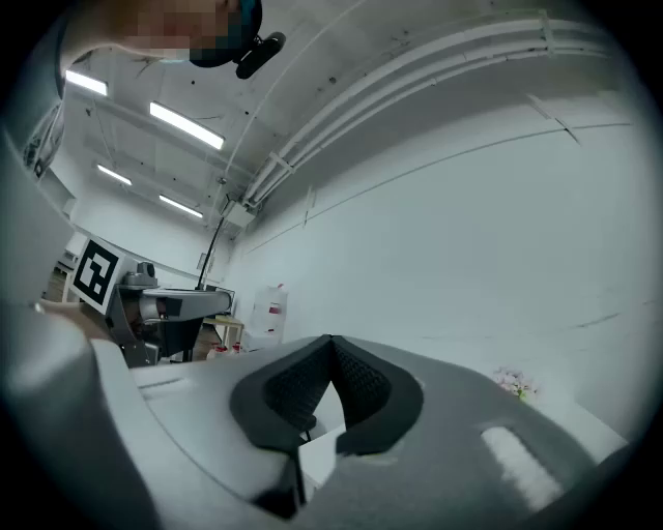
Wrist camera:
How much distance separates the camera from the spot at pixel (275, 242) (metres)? Roughly 2.17 m from the viewpoint.
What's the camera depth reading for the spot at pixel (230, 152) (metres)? About 2.07 m.
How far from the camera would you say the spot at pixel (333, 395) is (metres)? 0.81 m or so.
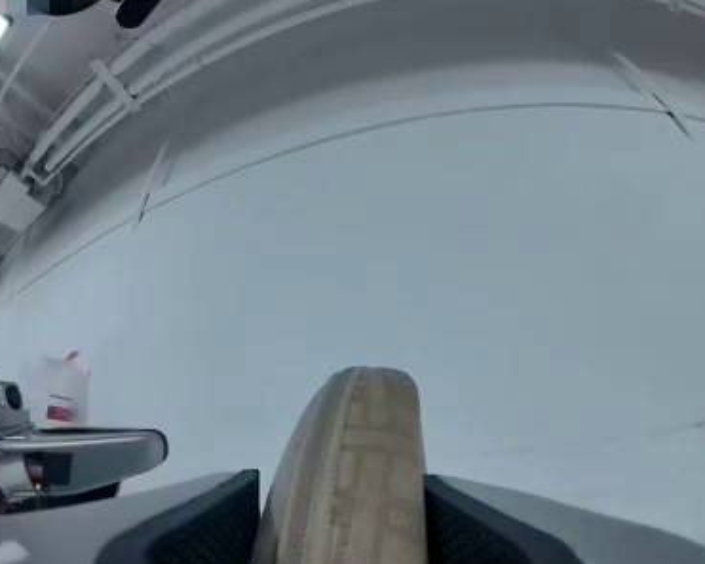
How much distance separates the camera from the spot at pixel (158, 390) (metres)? Roughly 0.76 m from the viewpoint.
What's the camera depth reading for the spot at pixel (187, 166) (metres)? About 1.40 m.
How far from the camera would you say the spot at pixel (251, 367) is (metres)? 0.71 m or so.
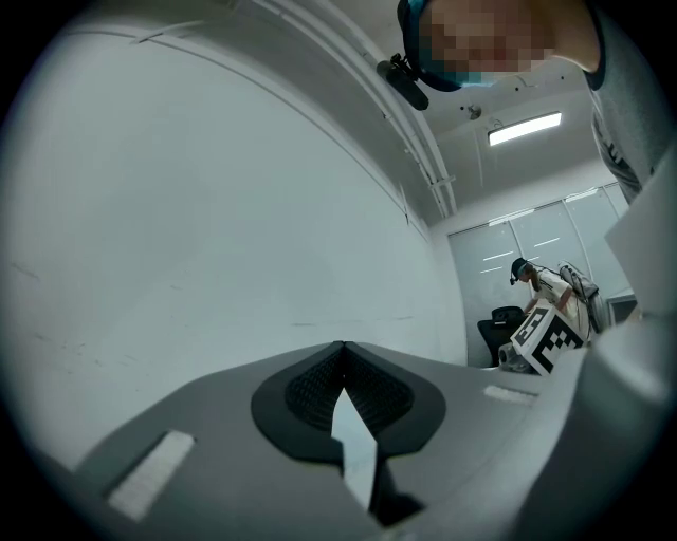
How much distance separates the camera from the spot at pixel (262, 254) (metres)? Roughly 0.42 m from the viewpoint.
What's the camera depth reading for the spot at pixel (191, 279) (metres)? About 0.28 m.
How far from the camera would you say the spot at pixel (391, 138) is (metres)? 1.92 m or so.
